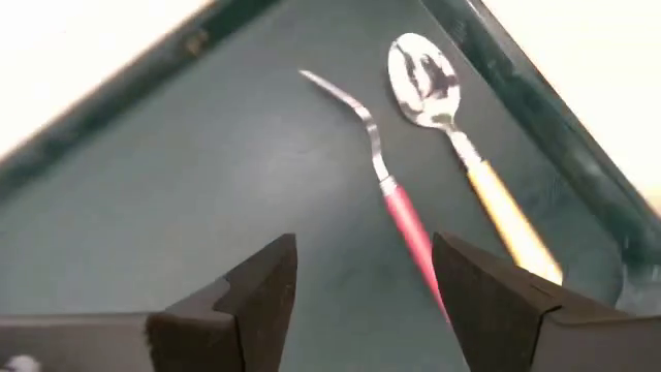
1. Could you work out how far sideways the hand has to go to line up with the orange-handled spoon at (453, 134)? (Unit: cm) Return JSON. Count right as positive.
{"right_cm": 7.2}
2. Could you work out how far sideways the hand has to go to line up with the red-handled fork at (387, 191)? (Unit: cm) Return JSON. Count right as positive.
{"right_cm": 2.6}
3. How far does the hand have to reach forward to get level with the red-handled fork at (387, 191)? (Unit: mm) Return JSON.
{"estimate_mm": 117}
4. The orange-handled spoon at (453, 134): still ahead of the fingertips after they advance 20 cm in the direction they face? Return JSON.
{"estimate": false}
